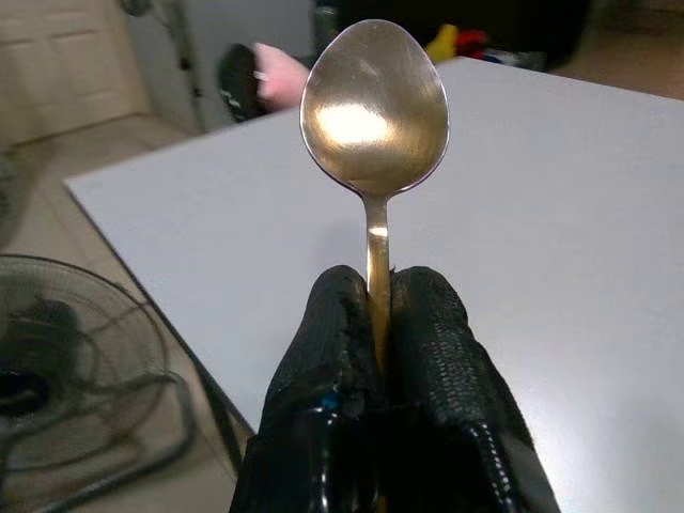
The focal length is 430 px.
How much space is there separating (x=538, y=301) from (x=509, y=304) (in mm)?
19

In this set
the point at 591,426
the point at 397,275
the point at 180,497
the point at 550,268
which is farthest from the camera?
the point at 180,497

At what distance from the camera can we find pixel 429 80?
12.1cm

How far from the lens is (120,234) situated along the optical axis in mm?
368

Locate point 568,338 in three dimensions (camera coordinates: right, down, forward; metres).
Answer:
(0.134, 0.052, 0.262)

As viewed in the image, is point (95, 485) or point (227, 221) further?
point (95, 485)

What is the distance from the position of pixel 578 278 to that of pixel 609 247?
0.166 feet

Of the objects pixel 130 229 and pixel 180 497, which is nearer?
pixel 130 229

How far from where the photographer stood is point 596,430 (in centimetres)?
21.6

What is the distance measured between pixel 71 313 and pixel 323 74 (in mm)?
838

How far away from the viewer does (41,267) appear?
71.5 centimetres

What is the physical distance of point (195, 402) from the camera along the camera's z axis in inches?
35.94

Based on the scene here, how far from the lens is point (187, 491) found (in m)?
0.79

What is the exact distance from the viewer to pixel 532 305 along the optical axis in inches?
11.20

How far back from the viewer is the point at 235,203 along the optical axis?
1.307 ft

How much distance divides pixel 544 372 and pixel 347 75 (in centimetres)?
20.3

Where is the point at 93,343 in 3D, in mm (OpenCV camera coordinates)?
(-472, 173, 813)

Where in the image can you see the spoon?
(373, 107)
